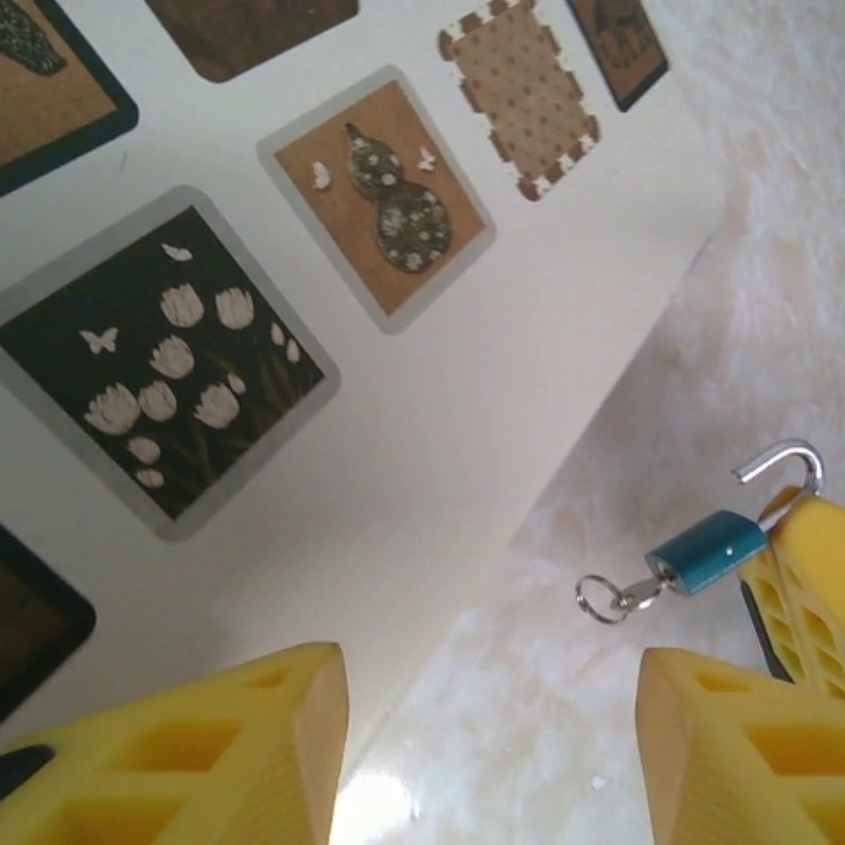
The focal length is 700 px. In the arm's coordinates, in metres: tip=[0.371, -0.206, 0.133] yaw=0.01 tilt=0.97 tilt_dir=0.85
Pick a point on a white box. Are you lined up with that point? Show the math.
White box: pixel (463, 405)
Where the gripper would land if lowered vertically: (364, 659)
Gap right in the image ≈ 0.018 m
Gap up in the image ≈ 0.047 m
Image right, in the arm's axes = (cos(yaw), sin(yaw)) = (cos(0.01), sin(0.01)) = (1.000, 0.010)
Image up, in the arm's axes = (-sin(yaw), cos(yaw)) = (-0.010, 1.000)
Move = gap right * image right + gap up * image up = 0.018 * (1.000, 0.010) + 0.047 * (-0.010, 1.000) = (0.018, 0.047) m
Goal = tip + move = (0.371, -0.206) + (0.018, 0.047) = (0.389, -0.159) m
Distance to move = sqrt(0.018^2 + 0.047^2) = 0.050 m
Lined up (within 0.02 m)? 0.050 >= 0.02, so no
